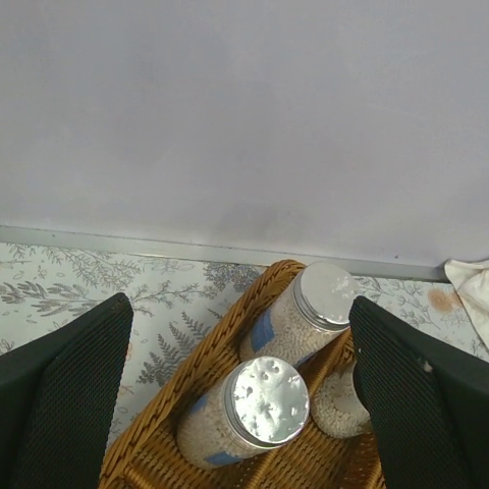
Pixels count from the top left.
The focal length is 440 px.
How far ahead of your fingertips is the jar at 248,417, counting only the way the gripper faces (cm)? Tell me briefly. Answer: It's 1.4 cm.
Estimate the distance between the fingertips and the wicker tray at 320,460. In cm, please. Tell me briefly. Answer: It's 34.7 cm.
